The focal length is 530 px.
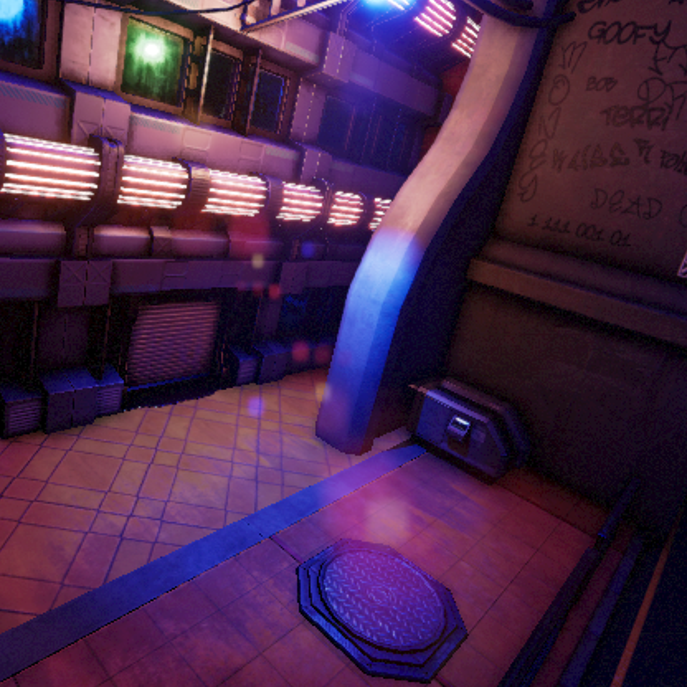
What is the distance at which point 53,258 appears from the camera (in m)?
7.60

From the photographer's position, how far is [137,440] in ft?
29.6

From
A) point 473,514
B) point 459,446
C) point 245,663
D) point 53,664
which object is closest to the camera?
point 53,664

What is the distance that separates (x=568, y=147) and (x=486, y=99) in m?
2.23

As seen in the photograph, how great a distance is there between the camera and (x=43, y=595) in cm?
573

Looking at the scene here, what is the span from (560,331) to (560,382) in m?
1.05

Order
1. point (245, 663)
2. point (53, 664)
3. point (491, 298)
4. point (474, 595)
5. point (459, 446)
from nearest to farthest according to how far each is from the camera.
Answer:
1. point (53, 664)
2. point (245, 663)
3. point (474, 595)
4. point (459, 446)
5. point (491, 298)

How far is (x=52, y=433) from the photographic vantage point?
8513 millimetres

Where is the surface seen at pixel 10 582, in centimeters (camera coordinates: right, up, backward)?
(-379, -270, -575)

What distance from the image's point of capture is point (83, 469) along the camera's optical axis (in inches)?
310

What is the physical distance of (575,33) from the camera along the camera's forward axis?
428 inches

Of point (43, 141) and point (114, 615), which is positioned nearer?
point (114, 615)

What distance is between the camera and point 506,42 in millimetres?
9992

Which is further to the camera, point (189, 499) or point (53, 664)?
point (189, 499)

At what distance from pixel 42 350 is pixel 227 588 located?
498 centimetres

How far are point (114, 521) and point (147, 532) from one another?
19.6 inches

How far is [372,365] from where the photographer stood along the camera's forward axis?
9.96 m

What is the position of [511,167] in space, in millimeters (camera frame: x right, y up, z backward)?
(3568, 3845, -11767)

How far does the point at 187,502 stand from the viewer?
25.8 ft

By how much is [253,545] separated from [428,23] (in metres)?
11.6

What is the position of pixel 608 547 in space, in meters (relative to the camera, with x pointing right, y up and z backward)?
(4.43, -3.44, -9.76)

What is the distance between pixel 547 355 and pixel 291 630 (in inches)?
304

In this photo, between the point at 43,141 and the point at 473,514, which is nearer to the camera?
the point at 43,141
